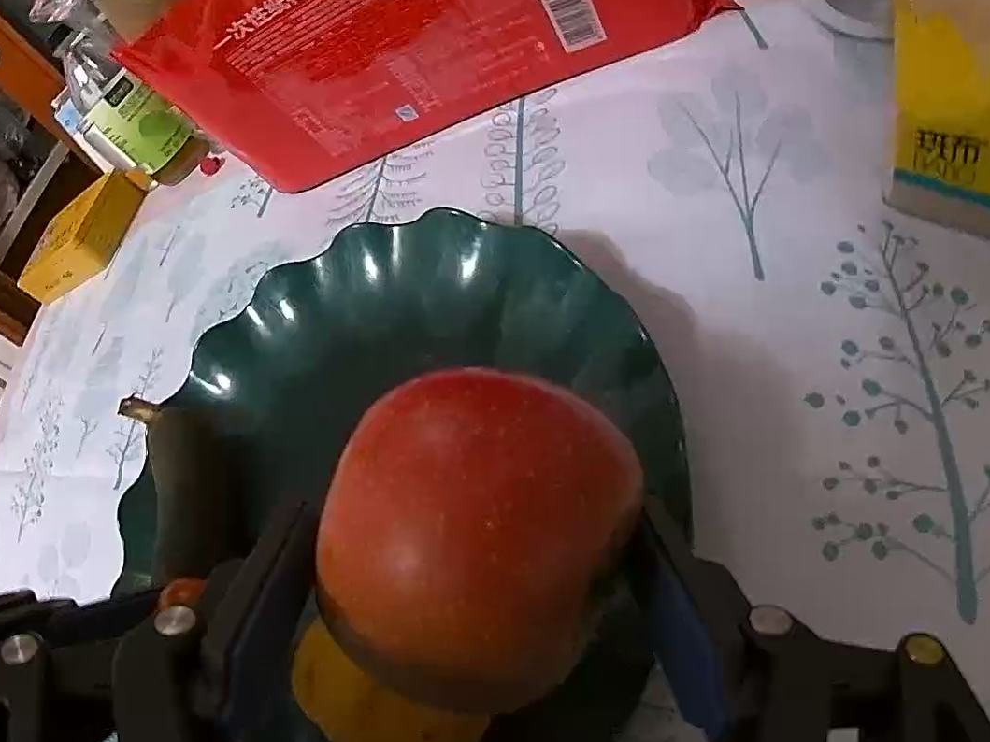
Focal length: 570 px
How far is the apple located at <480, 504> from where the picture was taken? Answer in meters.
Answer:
approx. 0.088m
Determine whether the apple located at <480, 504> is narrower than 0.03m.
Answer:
no
